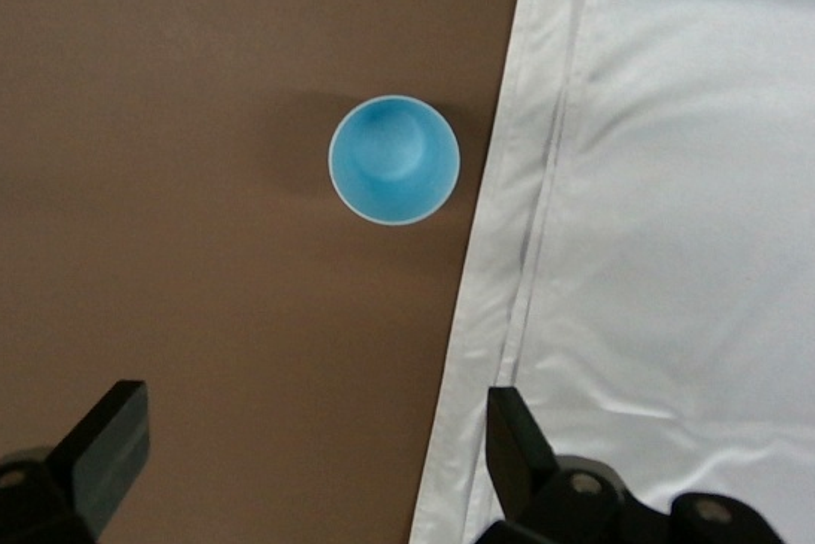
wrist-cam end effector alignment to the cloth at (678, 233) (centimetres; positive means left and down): -25.1, -1.0
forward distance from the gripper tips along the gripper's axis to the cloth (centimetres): 26.6
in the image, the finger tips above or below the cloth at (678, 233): below
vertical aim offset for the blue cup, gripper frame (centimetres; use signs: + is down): -6.3
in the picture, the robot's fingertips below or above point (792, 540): above
